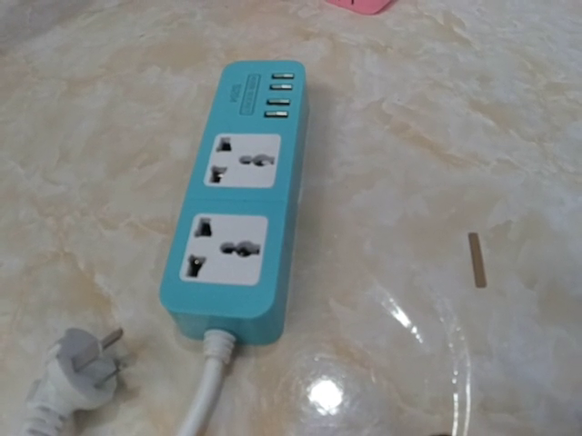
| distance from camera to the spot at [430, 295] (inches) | 8 |
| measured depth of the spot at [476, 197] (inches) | 9 |
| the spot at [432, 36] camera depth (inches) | 13 |
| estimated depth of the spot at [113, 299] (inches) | 9 |
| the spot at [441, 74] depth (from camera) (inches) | 12 |
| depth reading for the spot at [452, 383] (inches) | 7 |
